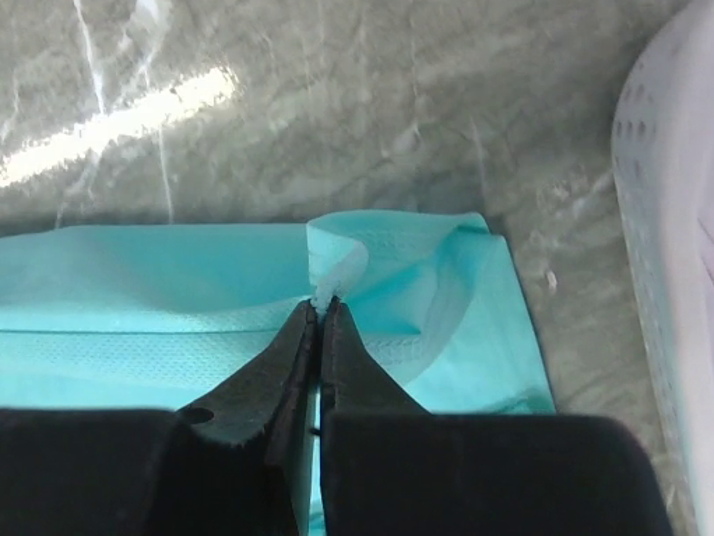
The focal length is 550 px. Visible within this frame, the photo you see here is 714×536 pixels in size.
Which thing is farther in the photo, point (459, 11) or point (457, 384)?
point (457, 384)

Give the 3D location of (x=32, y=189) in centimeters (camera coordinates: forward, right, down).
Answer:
(21.4, -13.0, -3.2)

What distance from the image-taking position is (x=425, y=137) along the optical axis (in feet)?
0.68

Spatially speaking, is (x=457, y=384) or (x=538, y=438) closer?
(x=538, y=438)

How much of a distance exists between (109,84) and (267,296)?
0.334 feet

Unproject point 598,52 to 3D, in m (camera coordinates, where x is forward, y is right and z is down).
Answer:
(0.195, 0.087, -0.078)

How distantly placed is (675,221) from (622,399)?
0.15 meters

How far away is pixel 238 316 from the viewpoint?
0.23 meters

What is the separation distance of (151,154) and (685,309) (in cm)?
18.4

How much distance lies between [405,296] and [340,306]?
91 millimetres

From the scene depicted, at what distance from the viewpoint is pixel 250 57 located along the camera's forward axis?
0.20 m

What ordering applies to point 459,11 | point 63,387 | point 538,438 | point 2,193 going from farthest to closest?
point 63,387, point 2,193, point 459,11, point 538,438

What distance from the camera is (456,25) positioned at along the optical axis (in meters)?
0.19

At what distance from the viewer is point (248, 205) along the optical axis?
216mm

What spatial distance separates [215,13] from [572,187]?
148 mm

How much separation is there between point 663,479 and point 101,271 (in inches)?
10.70

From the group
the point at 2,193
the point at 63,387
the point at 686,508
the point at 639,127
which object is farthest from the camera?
the point at 686,508

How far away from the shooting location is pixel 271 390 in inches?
3.43

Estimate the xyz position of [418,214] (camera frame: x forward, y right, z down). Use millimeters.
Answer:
(214, 24, -21)

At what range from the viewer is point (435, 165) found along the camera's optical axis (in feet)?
0.69

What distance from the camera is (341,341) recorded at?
11.1 cm

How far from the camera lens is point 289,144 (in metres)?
0.21
